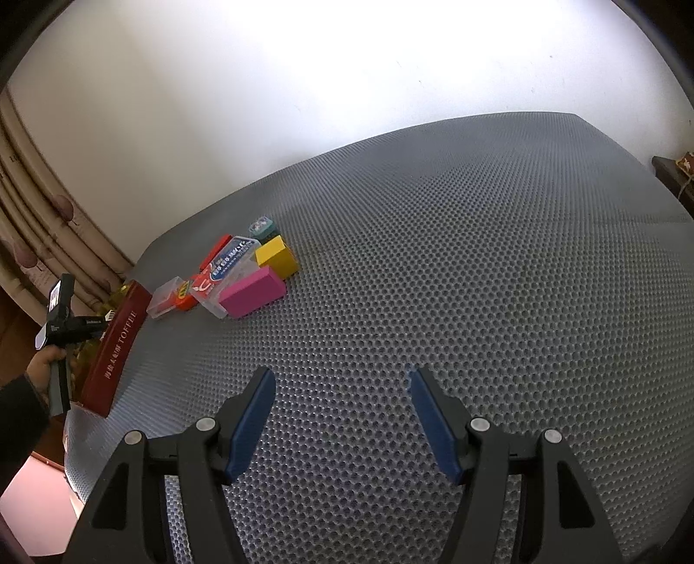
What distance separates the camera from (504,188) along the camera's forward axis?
0.205 m

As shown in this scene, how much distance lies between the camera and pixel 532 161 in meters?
0.214

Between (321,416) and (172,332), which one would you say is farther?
(172,332)

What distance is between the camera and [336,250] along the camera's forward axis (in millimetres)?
242

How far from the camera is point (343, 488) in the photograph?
0.374ft

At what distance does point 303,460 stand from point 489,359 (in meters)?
0.119

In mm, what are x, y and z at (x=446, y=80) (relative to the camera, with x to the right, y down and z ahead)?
(179, -389, 340)

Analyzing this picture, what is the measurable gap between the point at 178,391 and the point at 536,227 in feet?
1.143

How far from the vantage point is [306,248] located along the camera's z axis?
26.2cm

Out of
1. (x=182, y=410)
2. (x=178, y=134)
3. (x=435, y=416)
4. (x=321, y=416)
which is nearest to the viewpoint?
(x=435, y=416)

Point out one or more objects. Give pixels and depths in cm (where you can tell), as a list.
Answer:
- clear case (228,269)
- pink block (251,297): 22.7 cm
- yellow block (277,256): 23.2 cm
- grey mesh mat (456,269)

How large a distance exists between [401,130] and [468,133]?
129 millimetres

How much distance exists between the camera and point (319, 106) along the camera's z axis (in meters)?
0.413

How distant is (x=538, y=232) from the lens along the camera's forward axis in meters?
0.163

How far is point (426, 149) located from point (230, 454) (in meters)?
0.373

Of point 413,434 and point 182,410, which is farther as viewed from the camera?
point 182,410

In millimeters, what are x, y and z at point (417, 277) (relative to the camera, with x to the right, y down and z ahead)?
(50, -14, 187)

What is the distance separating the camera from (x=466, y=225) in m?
0.197
